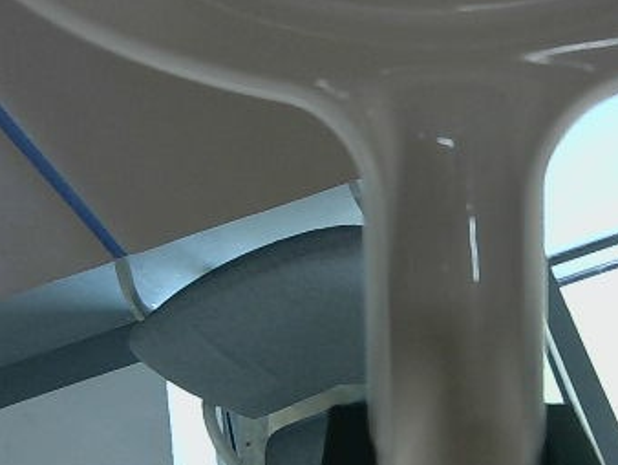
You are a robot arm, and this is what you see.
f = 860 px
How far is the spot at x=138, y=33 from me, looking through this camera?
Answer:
0.163 m
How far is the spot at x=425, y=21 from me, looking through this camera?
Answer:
0.189 m
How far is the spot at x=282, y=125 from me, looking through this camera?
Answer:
0.603 m
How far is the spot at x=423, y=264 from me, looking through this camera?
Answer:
0.148 m
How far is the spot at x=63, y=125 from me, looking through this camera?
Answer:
0.580 m
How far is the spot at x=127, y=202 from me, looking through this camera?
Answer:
0.648 m
